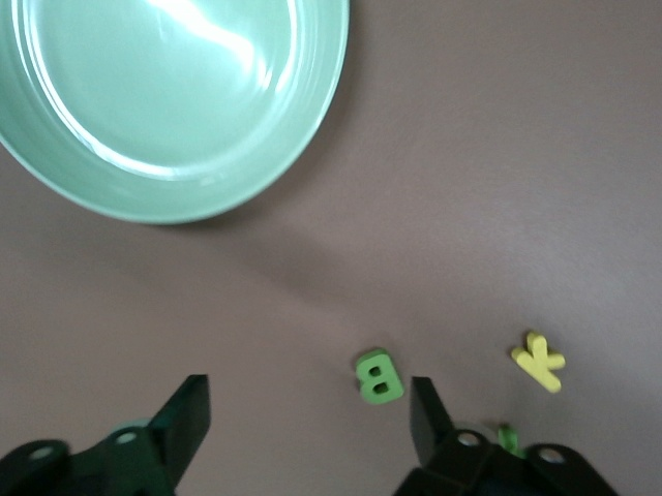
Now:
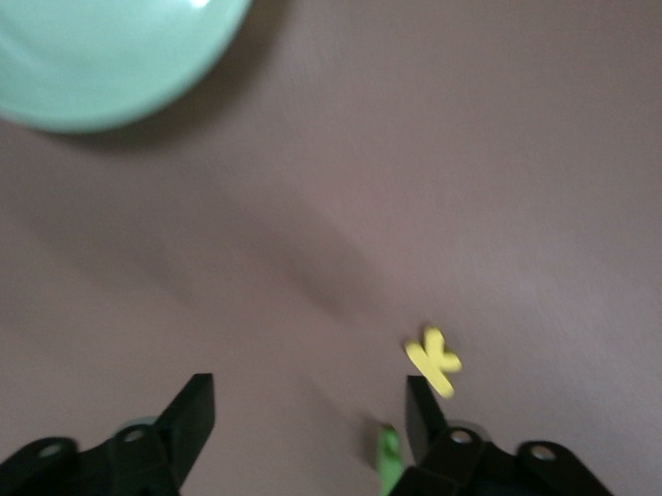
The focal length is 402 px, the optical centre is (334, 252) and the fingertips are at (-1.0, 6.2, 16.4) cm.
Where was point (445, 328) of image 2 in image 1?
[547, 333]
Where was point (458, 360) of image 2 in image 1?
[563, 359]
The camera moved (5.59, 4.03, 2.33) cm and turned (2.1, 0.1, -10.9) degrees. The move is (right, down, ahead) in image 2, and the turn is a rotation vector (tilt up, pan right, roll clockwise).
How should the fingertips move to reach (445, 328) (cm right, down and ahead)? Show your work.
Same point in image 1: (547, 333)
Lens distortion: small
Corrected for the turn = (547, 333) rotated by (-2.1, -0.1, 10.9) degrees = (527, 388)
Disparity in x = 527 − 445 = 82 px
Pixels from centre = 527 − 334 = 193 px
Depth = (focal length × move right − pixels from centre × move ahead) / disparity = (402 × 5.59 − 193 × 2.33) / 82 = (2247.18 − 449.69) / 82 = 1797.49 / 82 = 21.9 cm
Right of the camera = (x − centre x) × depth / focal length = (445 − 334) × 21.9 / 402 = 6.0 cm
Down from the camera = (y − centre y) × depth / focal length = (328 − 252) × 21.9 / 402 = 4.1 cm
From the fingertips = (right, down, depth) − fingertips = (6.0, 4.1, 21.9) − (-1.0, 6.2, 16.4) = (7.0, -2.1, 5.5) cm
If I closed now, would that point be between the fingertips? no
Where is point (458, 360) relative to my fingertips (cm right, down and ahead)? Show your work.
Same point in image 1: (563, 359)
Lens distortion: small
Corrected for the turn = (563, 359) rotated by (-2.1, -0.1, 10.9) degrees = (539, 417)
Disparity in x = 539 − 458 = 81 px
Pixels from centre = 539 − 334 = 205 px
Depth = (focal length × move right − pixels from centre × move ahead) / disparity = (402 × 5.59 − 205 × 2.33) / 81 = (2247.18 − 477.65) / 81 = 1769.53 / 81 = 21.8 cm
Right of the camera = (x − centre x) × depth / focal length = (458 − 334) × 21.8 / 402 = 6.7 cm
Down from the camera = (y − centre y) × depth / focal length = (360 − 252) × 21.8 / 402 = 5.9 cm
From the fingertips = (right, down, depth) − fingertips = (6.7, 5.9, 21.8) − (-1.0, 6.2, 16.4) = (7.7, -0.3, 5.4) cm
If I closed now, would that point be between the fingertips? no
